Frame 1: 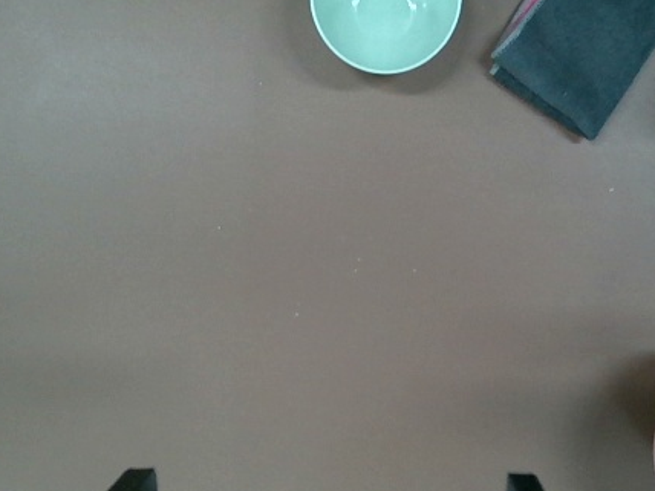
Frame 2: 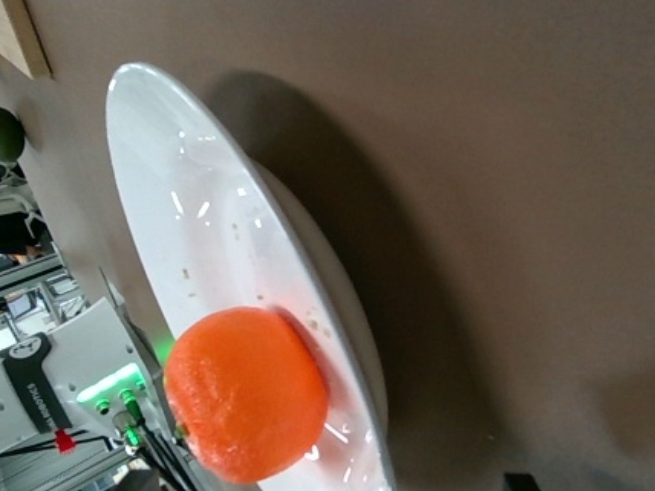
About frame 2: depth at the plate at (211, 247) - 29.8 cm.
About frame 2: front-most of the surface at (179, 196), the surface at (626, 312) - The surface at (626, 312).
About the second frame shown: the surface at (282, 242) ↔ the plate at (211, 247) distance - 7.8 cm.
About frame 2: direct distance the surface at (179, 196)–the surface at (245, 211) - 4.6 cm.
